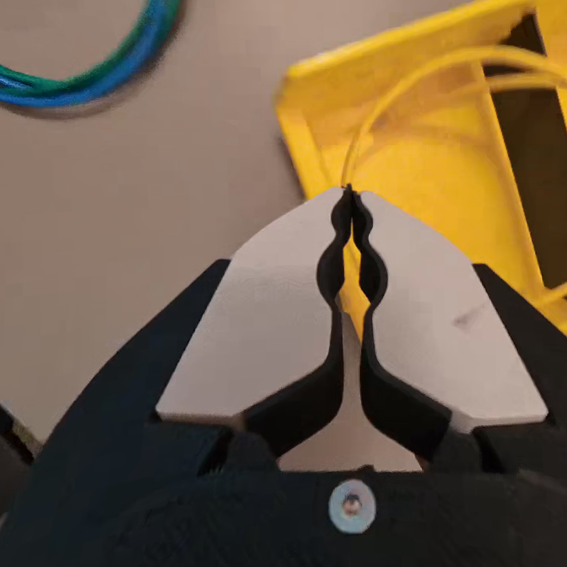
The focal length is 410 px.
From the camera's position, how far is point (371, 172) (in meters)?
0.289

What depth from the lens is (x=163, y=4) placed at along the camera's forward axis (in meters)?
0.253

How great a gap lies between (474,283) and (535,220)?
9.42 inches

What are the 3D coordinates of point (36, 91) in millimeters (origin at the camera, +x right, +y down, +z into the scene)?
(-158, -129, 285)

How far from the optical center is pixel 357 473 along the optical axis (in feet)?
0.185

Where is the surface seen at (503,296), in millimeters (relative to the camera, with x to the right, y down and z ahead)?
(47, 3, 81)

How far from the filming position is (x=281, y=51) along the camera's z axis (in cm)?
27.3

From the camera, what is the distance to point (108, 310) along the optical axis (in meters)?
0.335

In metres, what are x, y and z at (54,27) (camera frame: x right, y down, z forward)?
(-0.150, -0.174, 0.282)

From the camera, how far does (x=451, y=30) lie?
17.9 cm

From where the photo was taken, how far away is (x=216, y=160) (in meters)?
0.298

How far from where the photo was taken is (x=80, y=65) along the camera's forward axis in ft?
0.941

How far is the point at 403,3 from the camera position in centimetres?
25.6
